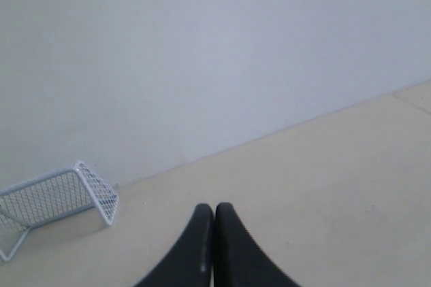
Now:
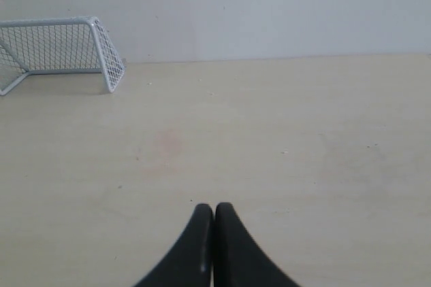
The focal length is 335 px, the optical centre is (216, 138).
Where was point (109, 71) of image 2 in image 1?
[103, 206]
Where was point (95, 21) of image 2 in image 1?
[80, 165]
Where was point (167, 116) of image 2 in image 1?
[167, 235]
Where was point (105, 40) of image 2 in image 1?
[93, 178]
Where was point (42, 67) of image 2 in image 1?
[42, 218]
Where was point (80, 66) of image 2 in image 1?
[76, 206]
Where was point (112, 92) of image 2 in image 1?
[110, 224]
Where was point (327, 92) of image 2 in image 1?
[311, 162]
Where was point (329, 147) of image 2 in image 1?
[329, 222]
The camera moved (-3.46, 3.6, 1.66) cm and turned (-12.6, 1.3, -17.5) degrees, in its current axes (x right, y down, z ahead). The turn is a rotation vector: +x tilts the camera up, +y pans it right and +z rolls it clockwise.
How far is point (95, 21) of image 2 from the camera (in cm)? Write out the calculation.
In image 1: (80, 165)
Lens distortion: small
Corrected for the turn = (80, 165) rotated by (12.6, -1.3, 17.5) degrees = (78, 47)
Disparity in y = 47 - 21 = 26 px
Pixels from centre = 47 - 138 = -91 px
Depth = (focal length * move down - pixels from centre * move ahead) / disparity = (335 * 3.6 - (-91) * 1.66) / 26 = (1206 - (-151.06)) / 26 = 1357.06 / 26 = 52.2 cm
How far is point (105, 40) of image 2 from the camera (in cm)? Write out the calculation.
In image 1: (93, 178)
Lens distortion: small
Corrected for the turn = (93, 178) rotated by (12.6, -1.3, 17.5) degrees = (88, 64)
Disparity in y = 64 - 40 = 24 px
Pixels from centre = 64 - 138 = -74 px
Depth = (focal length * move down - pixels from centre * move ahead) / disparity = (335 * 3.6 - (-74) * 1.66) / 24 = (1206 - (-122.84)) / 24 = 1328.84 / 24 = 55.4 cm
